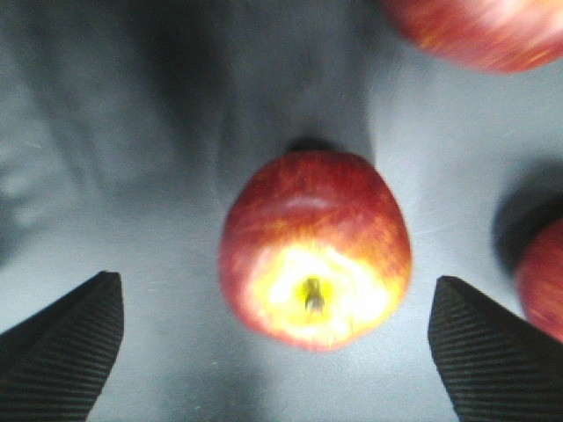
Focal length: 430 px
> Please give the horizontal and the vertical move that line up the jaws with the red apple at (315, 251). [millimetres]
The sideways and vertical offset from the gripper's axis to the red apple at (315, 251) is 10 mm to the right and 3 mm up.
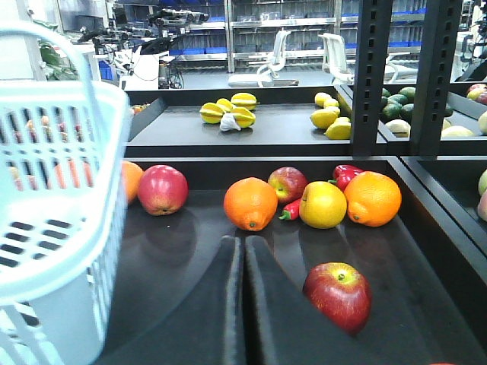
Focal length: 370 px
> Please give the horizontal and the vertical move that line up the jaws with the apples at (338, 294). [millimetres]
The sideways and vertical offset from the gripper's axis to the apples at (338, 294) is 101 mm to the right and 203 mm down.
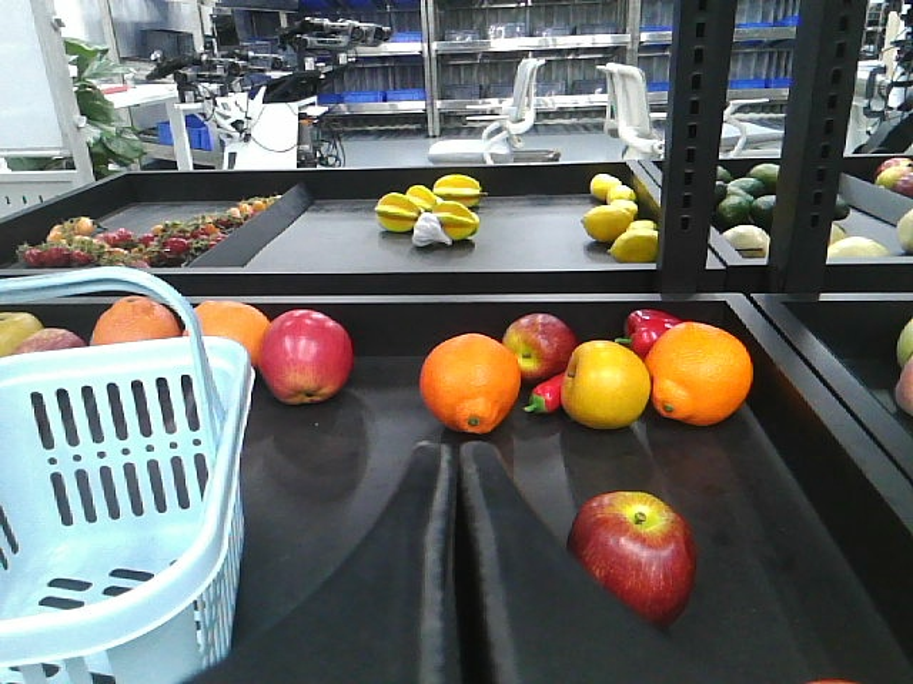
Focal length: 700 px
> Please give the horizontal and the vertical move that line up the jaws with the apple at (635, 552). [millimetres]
The sideways and vertical offset from the gripper's axis to the apple at (635, 552) is 102 mm to the right and 204 mm down.
